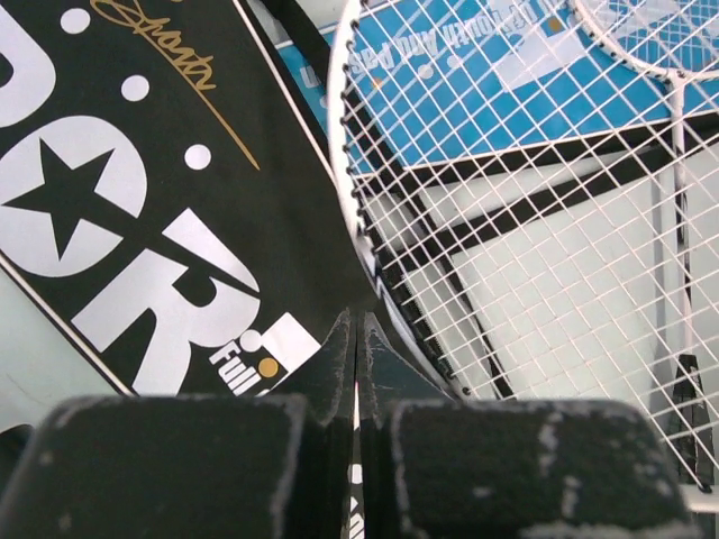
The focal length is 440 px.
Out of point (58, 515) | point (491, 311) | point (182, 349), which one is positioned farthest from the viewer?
point (491, 311)

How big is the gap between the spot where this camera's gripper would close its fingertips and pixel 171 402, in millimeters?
116

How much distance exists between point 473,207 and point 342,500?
0.279 meters

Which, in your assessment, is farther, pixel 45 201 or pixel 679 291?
pixel 679 291

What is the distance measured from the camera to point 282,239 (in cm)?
27.9

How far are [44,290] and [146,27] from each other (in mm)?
183

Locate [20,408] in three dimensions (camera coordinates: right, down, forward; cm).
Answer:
(-21.1, 8.9, 26.7)

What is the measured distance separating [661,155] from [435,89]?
0.608 feet

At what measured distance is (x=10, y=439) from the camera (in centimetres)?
26.4

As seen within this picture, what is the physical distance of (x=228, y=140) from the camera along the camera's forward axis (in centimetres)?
28.2

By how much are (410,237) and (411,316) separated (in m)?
0.055

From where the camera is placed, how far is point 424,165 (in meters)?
0.309

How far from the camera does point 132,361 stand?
0.887 feet

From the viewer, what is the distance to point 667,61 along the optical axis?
341mm

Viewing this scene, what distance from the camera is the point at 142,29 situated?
0.288m

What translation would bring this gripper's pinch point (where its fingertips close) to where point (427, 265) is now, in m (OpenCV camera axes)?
(0.047, -0.018, 0.153)

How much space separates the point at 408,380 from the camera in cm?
8.9

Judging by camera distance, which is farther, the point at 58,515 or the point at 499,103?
the point at 499,103

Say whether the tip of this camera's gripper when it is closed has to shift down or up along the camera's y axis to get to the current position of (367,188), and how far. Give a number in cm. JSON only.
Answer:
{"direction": "up", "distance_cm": 7.2}

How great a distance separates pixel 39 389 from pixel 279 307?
0.157 metres

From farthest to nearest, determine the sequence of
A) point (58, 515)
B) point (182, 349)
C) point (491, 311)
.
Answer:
point (491, 311)
point (182, 349)
point (58, 515)

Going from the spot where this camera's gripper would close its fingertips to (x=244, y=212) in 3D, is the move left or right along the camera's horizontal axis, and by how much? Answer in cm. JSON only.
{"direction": "left", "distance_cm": 7.3}

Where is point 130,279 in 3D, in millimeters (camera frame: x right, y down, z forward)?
(-145, 8, 273)

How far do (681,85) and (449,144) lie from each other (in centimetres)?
19.2

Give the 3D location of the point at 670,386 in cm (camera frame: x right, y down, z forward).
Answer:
(22.4, 8.8, 31.3)

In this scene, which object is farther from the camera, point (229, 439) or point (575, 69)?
point (575, 69)

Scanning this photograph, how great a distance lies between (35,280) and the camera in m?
0.272
